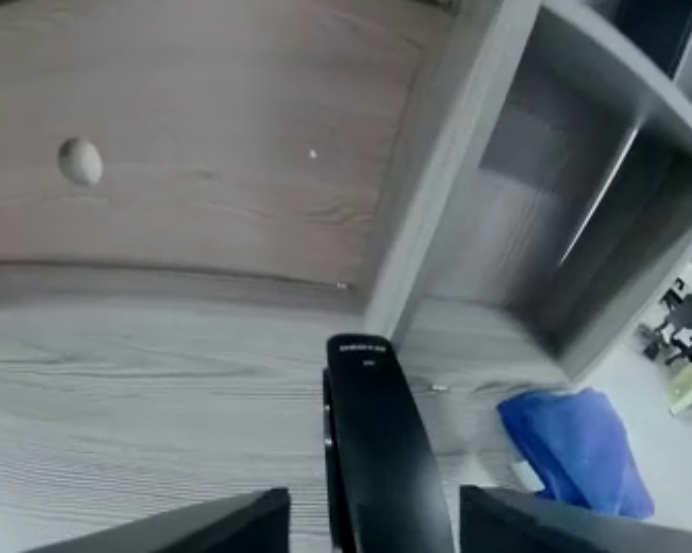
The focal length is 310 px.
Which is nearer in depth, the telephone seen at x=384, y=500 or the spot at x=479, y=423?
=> The telephone seen at x=384, y=500
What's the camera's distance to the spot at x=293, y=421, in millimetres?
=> About 207 millimetres
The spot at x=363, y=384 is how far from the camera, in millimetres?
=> About 179 millimetres
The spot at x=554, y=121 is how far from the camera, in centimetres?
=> About 26.8 centimetres
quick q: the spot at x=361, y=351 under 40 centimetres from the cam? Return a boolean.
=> True
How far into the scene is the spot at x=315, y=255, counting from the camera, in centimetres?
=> About 33.5 centimetres
